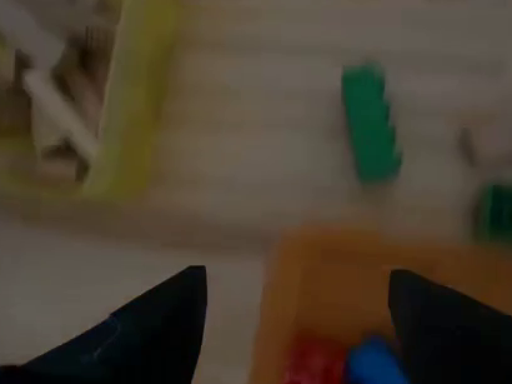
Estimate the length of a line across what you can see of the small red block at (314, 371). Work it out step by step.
Actual size ~ 3.2 cm
Edge pixels: (287, 364), (341, 378)
Size in pixels = sqrt((341 - 287)**2 + (378 - 364)**2) = 56 px
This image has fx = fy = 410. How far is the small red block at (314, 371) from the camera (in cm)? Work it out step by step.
Depth = focal length * actual size / size in pixels = 410 * 3.2 / 56 = 23.4 cm
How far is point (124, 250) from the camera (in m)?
0.283
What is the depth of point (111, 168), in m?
0.241
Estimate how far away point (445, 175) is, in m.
0.242
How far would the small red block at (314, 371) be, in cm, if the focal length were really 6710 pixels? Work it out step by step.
Depth = focal length * actual size / size in pixels = 6710 * 3.2 / 56 = 383.4 cm
